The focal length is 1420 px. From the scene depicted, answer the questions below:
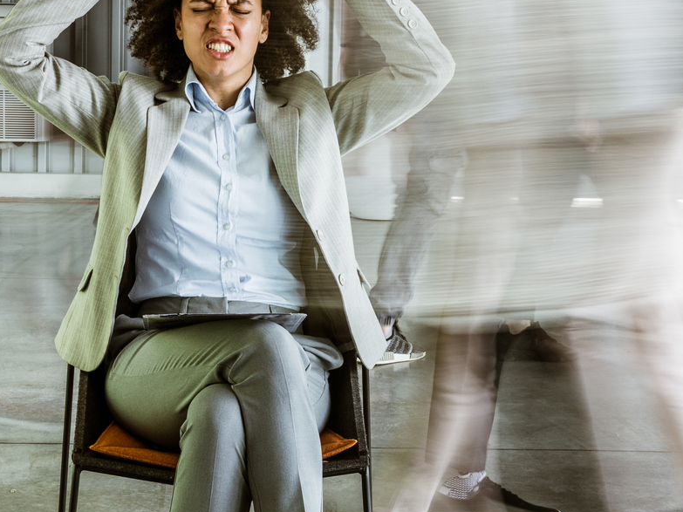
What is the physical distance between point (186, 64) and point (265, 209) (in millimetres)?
266

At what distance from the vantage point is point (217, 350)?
1879 millimetres

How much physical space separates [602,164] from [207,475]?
1.28m

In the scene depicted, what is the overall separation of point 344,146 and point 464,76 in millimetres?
1410

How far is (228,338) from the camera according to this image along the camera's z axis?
1.89 metres

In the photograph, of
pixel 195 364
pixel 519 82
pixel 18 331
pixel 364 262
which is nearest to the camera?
pixel 519 82

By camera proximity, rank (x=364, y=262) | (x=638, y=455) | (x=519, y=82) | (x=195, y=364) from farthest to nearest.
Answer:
(x=364, y=262), (x=195, y=364), (x=638, y=455), (x=519, y=82)

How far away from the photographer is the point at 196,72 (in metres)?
2.01

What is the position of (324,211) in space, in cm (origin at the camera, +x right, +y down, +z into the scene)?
(-2, -6, 188)

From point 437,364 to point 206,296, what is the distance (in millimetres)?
586

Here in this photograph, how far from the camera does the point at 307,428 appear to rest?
6.04ft

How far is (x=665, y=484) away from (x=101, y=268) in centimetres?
91

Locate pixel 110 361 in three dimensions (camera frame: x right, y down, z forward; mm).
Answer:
(-330, 151, 2013)

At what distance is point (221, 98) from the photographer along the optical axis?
6.64ft

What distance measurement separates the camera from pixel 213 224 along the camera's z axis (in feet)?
6.53

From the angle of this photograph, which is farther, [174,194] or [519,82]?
[174,194]

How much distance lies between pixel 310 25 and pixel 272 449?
27.6 inches

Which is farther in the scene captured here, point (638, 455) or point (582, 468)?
point (638, 455)

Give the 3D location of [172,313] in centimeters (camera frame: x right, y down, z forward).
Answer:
(-24, 8, 197)

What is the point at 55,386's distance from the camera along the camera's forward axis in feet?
12.8

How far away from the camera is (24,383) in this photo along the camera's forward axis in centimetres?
392

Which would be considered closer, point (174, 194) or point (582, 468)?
point (582, 468)

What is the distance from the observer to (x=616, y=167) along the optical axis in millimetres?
602
